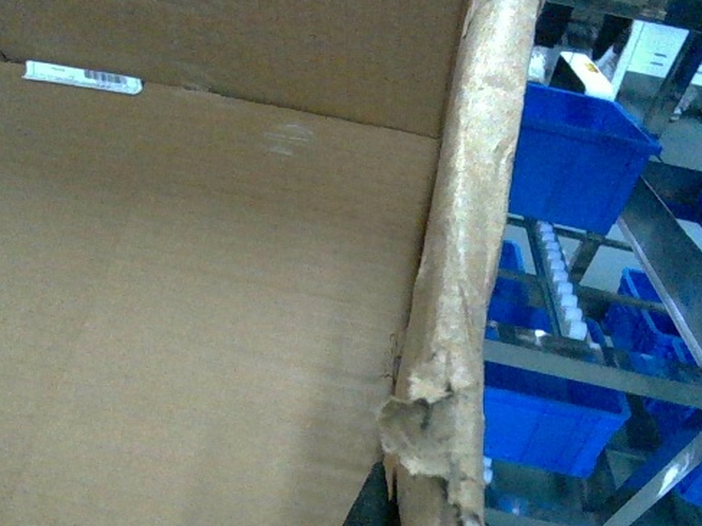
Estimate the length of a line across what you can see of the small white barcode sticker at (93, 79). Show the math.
Real size ≈ 6.8 cm
Endpoints: (24, 69), (142, 87)
Apparent size = √((142 − 24)² + (87 − 69)²) = 119 px
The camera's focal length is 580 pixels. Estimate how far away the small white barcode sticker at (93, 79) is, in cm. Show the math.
Distance = focal length × real size / apparent size = 580 × 6.8 / 119 = 33.1 cm
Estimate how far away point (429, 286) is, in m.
0.08
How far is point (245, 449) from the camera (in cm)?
24.6
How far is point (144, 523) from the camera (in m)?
0.23
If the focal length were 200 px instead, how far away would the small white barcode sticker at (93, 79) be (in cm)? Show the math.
Distance = focal length × real size / apparent size = 200 × 6.8 / 119 = 11.4 cm
